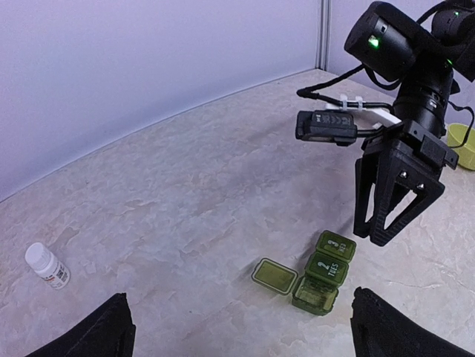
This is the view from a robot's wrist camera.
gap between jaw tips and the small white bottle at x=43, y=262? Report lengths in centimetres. 25.3 cm.
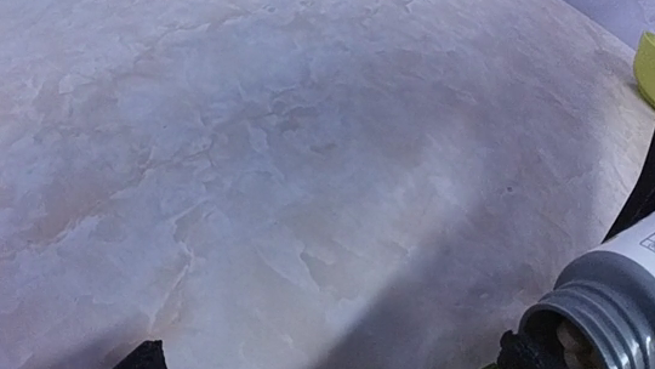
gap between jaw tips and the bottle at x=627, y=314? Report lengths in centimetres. 7.0 cm.
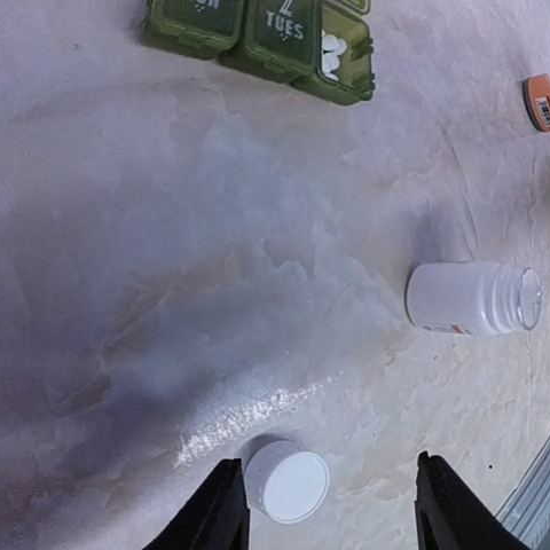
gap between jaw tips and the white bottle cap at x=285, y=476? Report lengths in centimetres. 3.8 cm.
